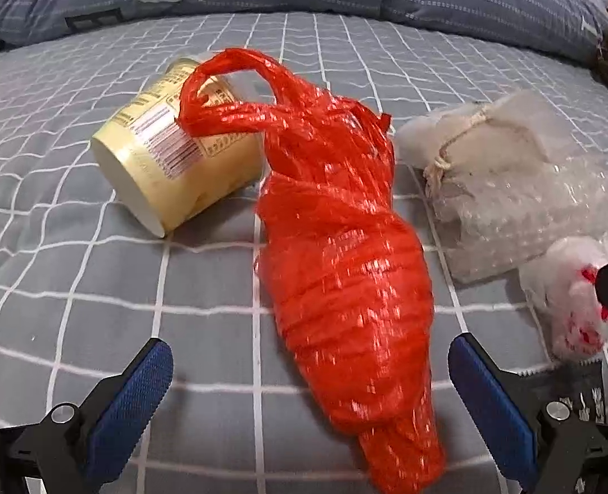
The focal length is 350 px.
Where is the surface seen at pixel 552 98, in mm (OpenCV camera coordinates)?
(376, -226, 389)

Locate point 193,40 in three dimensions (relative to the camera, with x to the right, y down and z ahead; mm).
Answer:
(-164, -304, 427)

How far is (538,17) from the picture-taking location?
0.49 m

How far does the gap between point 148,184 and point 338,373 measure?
0.11m

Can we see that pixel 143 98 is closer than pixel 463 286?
Yes

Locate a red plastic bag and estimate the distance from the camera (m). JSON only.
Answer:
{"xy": [345, 266], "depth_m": 0.117}

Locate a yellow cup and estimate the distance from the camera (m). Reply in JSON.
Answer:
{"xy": [166, 159], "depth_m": 0.136}

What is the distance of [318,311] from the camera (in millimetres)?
115

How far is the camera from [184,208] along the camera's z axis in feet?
0.50

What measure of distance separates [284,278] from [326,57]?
0.36m

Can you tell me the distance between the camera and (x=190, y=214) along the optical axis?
16.2 centimetres

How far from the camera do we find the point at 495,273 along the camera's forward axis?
0.16 m

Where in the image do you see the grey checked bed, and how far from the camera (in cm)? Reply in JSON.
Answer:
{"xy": [30, 284], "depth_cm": 14.8}

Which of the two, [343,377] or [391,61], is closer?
[343,377]

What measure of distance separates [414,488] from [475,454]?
0.03 meters

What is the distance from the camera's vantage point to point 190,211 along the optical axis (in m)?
0.16

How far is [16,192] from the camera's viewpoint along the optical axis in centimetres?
19.6

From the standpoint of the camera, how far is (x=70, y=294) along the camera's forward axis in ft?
0.48

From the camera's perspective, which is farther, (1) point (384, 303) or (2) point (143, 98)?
(2) point (143, 98)

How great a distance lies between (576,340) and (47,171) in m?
0.36
